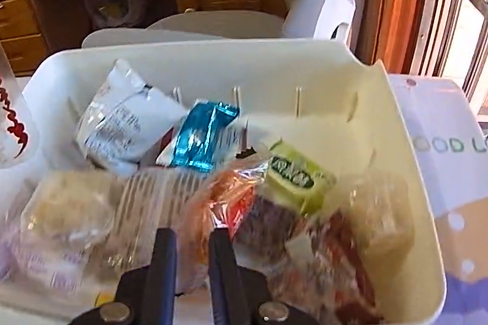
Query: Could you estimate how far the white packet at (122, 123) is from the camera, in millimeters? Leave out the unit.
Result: 313
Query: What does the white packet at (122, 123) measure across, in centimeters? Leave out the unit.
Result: 6.9
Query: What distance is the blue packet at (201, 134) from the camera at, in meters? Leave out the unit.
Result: 0.316
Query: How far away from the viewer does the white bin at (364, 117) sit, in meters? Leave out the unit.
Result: 0.316
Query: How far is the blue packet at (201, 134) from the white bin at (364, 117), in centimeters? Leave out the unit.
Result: 15.0
